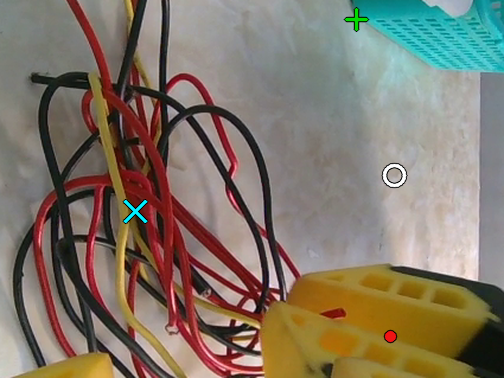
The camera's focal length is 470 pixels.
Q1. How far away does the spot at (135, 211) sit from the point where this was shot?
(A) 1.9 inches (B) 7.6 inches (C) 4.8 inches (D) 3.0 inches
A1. (B) 7.6 inches

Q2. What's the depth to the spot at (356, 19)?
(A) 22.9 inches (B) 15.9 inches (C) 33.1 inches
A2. (B) 15.9 inches

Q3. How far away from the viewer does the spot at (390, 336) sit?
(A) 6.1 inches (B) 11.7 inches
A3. (A) 6.1 inches

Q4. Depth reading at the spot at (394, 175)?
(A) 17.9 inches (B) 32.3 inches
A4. (A) 17.9 inches

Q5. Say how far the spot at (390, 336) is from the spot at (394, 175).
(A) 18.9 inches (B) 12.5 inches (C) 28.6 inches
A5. (B) 12.5 inches

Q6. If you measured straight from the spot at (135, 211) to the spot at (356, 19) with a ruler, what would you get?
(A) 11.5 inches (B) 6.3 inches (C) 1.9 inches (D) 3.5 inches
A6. (A) 11.5 inches

